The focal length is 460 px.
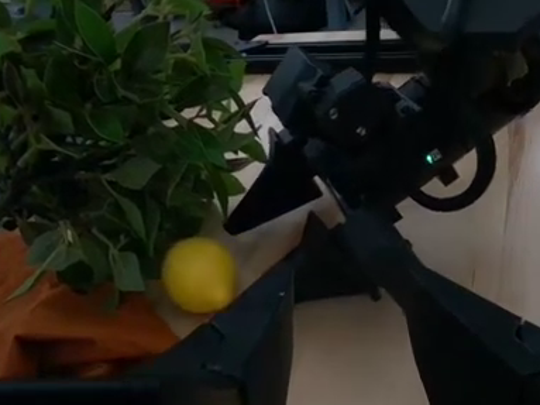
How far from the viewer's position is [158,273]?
296 mm

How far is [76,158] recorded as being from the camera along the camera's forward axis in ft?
0.82

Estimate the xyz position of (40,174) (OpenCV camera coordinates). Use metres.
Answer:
(-0.121, -0.015, 0.252)

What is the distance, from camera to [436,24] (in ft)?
0.60

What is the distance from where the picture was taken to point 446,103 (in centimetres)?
23.1

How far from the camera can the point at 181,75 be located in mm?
243

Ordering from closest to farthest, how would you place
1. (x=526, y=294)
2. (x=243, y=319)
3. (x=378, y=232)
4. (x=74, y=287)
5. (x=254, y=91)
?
1. (x=243, y=319)
2. (x=378, y=232)
3. (x=526, y=294)
4. (x=74, y=287)
5. (x=254, y=91)

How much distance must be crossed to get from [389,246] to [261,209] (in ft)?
0.46

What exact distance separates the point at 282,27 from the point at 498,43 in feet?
8.08

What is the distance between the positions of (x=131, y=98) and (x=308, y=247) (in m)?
0.12

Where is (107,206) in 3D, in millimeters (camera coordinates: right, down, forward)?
(-94, 3, 276)

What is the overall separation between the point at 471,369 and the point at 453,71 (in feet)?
0.58

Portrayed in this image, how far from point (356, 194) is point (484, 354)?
0.19 meters

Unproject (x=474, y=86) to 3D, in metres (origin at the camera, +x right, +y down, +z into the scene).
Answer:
(0.101, -0.057, 0.218)

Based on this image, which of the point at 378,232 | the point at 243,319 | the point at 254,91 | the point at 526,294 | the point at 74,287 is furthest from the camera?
the point at 254,91

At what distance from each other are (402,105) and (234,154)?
0.15 metres

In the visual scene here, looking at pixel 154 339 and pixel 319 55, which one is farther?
pixel 319 55

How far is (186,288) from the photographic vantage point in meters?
0.27

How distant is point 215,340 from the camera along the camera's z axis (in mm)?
70

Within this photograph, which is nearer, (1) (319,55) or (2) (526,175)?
(2) (526,175)

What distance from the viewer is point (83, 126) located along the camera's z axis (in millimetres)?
222

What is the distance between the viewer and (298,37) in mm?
722

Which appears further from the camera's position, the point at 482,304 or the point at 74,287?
the point at 74,287
